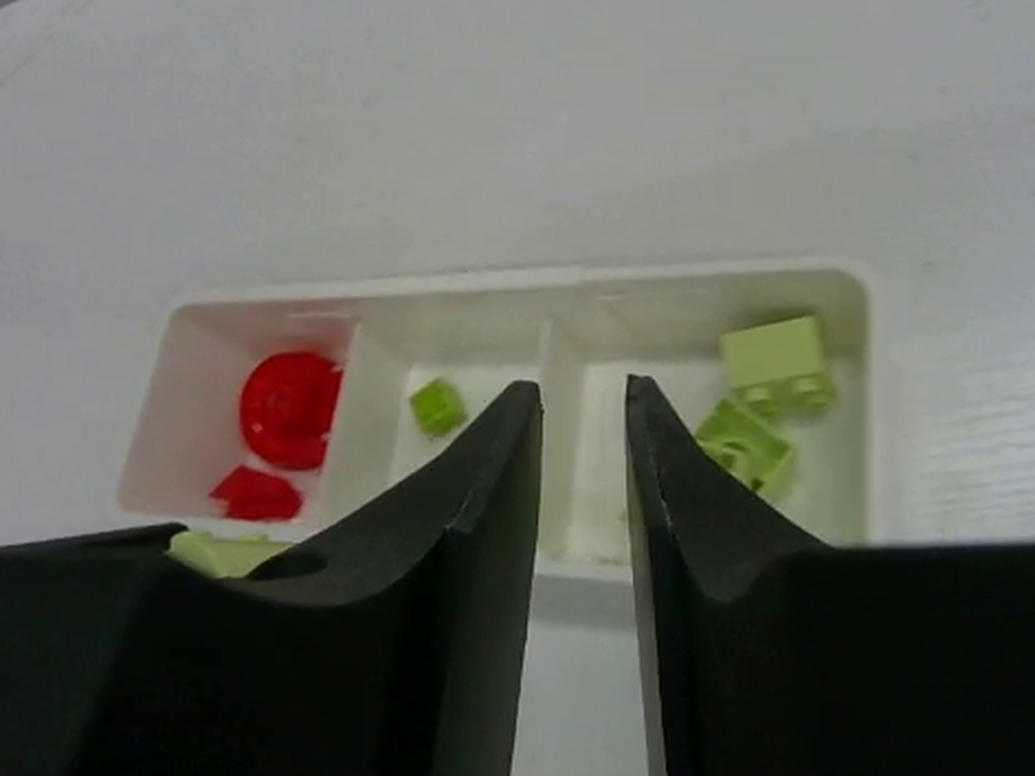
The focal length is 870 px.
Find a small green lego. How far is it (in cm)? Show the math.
Pixel: (776, 366)
Opposite edges: (729, 381), (824, 360)
Size in the image = √((824 − 729)² + (381 − 360)²) = 97 px
True size ≈ 3.1 cm
Distance from the camera = focal length × true size / size in the image = 870 × 3.1 / 97 = 27.8 cm
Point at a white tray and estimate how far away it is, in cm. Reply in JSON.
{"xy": [568, 328], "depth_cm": 32.4}
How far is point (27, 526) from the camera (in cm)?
44.4
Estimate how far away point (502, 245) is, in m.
0.389
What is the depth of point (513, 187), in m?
0.399
